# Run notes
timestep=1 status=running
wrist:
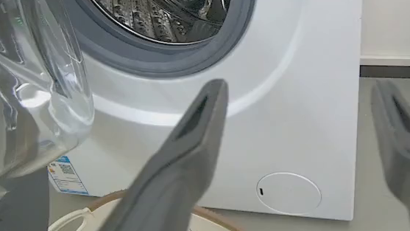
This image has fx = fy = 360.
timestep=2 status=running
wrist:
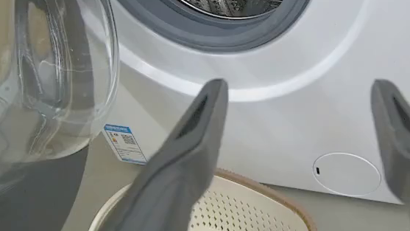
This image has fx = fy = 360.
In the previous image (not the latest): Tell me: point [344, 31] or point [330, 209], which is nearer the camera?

Point [344, 31].

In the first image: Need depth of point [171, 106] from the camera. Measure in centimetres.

60.9 centimetres.

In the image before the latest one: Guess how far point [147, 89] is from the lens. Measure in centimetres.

60.7 centimetres.

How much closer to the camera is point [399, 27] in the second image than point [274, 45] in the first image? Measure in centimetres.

9.9 centimetres.

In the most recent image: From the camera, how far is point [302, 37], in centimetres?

46.6 centimetres.

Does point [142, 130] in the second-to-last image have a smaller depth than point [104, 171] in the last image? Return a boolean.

True

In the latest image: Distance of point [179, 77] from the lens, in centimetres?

62.1 centimetres.

